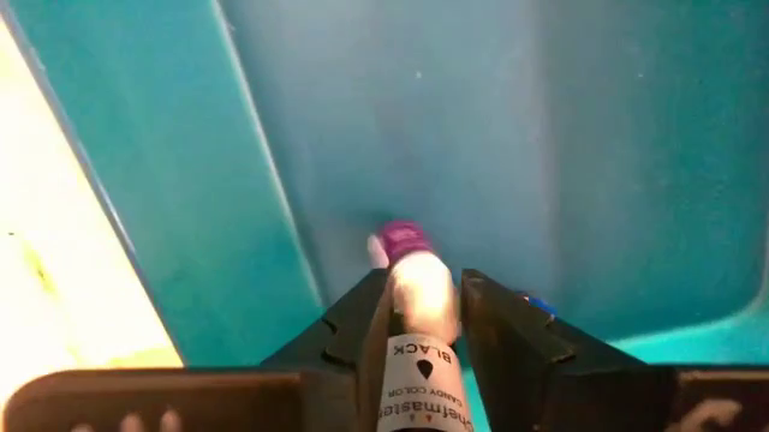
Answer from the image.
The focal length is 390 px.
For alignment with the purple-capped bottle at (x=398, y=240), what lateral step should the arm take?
Left by 8 millimeters.
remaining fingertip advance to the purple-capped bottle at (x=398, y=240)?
About 14 millimeters.
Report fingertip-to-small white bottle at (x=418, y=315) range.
About 10 millimeters.
